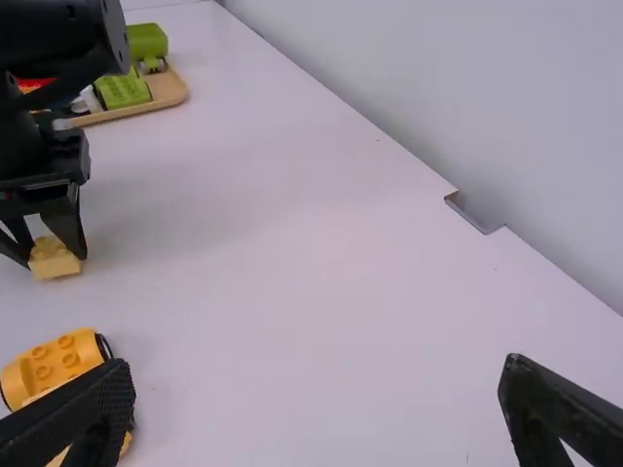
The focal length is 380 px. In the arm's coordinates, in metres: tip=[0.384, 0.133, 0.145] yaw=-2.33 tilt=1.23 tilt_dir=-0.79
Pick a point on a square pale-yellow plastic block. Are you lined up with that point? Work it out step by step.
Square pale-yellow plastic block: pixel (51, 262)
Where the gripper would land if lowered vertically: below the image
Offset right in the image ≈ -0.202 m
Offset up in the image ≈ 0.158 m
Image right, in the arm's axes = (cos(yaw), sin(yaw)) = (cos(-2.33), sin(-2.33)) = (-0.688, -0.725)
Image up, in the arm's axes = (-sin(yaw), cos(yaw)) = (0.725, -0.688)
Move = offset right × image right + offset up × image up = -0.202 × (-0.688, -0.725) + 0.158 × (0.725, -0.688) = (0.254, 0.038) m
Goal = tip + move = (0.384, 0.133) + (0.254, 0.038) = (0.638, 0.171) m
Distance to move = √(0.254² + 0.038²) = 0.257 m
Lined up (within 0.02 m)? 0.257 ≥ 0.02, so no
